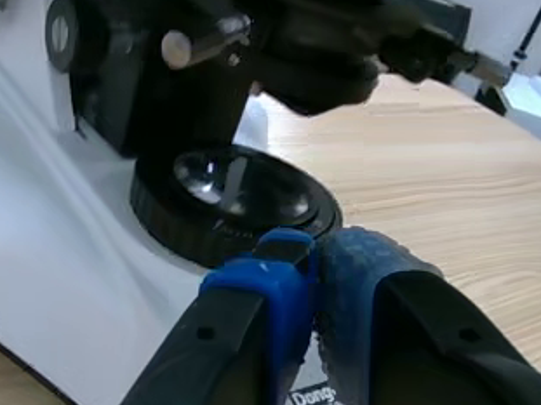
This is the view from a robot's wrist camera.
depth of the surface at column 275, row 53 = 17.4 cm
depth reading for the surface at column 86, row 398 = 19.8 cm
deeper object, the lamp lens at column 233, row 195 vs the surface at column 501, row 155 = the surface at column 501, row 155
